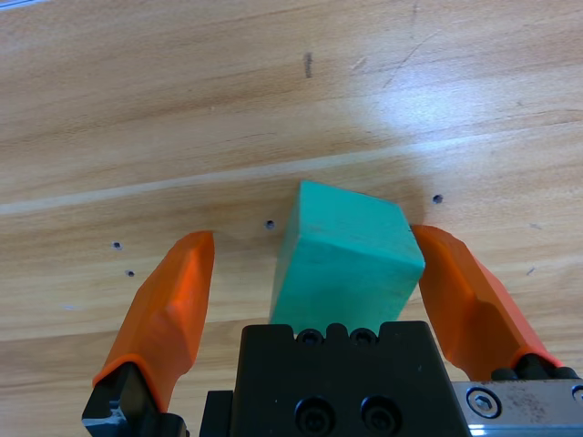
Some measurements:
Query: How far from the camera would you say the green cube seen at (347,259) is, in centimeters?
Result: 10.7 cm
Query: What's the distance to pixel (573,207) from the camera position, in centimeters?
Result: 14.0 cm
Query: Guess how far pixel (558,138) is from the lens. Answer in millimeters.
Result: 126 mm
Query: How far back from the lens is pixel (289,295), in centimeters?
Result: 11.5 cm
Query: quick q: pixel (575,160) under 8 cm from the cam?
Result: No
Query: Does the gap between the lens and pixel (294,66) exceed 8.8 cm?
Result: Yes
